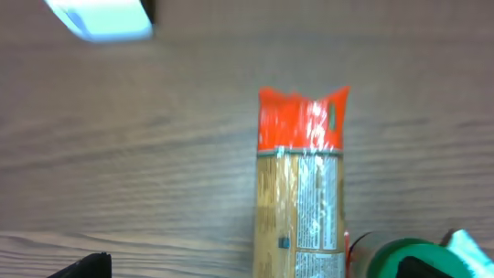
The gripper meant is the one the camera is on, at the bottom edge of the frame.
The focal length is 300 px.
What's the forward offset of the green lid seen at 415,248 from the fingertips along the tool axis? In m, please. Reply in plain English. Only counting the approach direction, the green lid seen at 415,248 is forward of the fingertip plane by 0.086 m.
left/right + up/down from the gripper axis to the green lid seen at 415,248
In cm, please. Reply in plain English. Aligning the claw with the green lid seen at 415,248 in the tool frame takes 10.8 cm right and 6.5 cm down.
